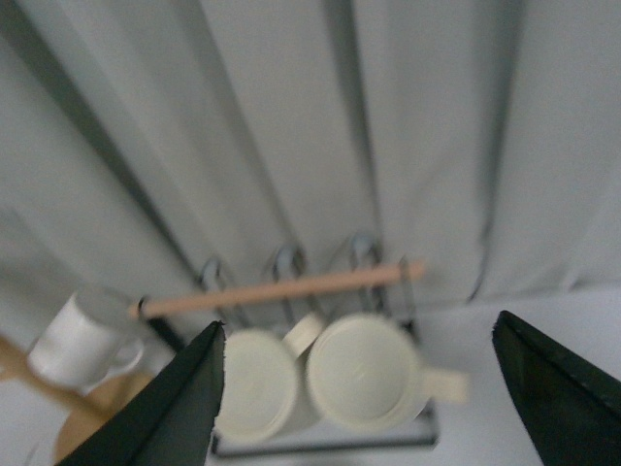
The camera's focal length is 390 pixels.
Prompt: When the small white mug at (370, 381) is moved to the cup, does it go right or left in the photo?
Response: left

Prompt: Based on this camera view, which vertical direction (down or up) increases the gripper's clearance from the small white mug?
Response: up

